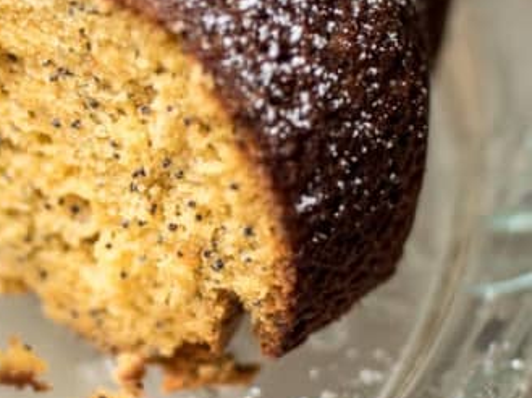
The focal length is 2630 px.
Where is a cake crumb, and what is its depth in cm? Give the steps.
Location: (204, 371)
Opposite edges: (162, 369), (257, 371)
Apparent size = √((257 - 162)² + (371 - 369)²) = 95 px
True size ≈ 1.6 cm
Distance from the camera = focal length · true size / apparent size = 2630 · 1.6 / 95 = 44.3 cm
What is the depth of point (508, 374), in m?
0.426
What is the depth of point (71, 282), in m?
0.448
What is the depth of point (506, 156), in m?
0.472
